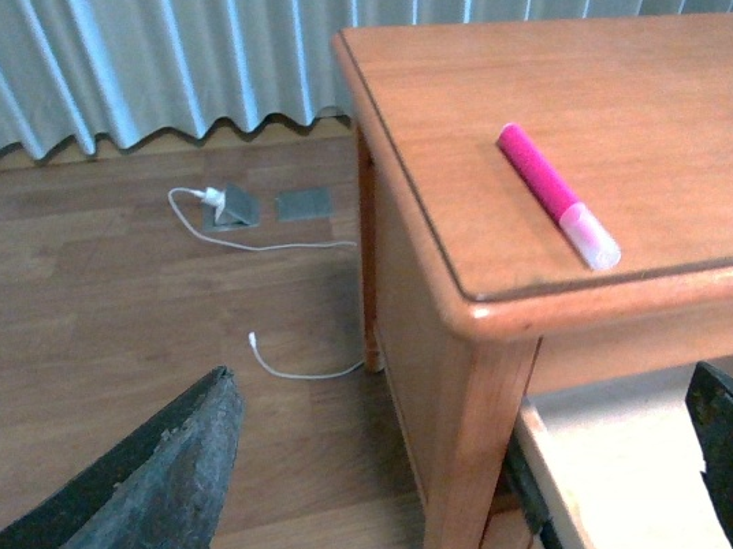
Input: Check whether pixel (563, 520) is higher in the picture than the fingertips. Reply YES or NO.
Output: NO.
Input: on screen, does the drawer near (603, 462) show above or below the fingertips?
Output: The drawer near (603, 462) appears below the fingertips in the 2D image.
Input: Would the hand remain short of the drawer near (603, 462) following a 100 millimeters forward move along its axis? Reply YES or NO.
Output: YES
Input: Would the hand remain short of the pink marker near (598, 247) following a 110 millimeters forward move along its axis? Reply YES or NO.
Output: YES
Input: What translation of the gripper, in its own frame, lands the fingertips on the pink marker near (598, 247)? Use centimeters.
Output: Go 8.7 centimeters right, 4.9 centimeters down and 16.1 centimeters forward.
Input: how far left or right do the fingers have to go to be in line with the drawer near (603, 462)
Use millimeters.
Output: About 146 millimeters right, I think.
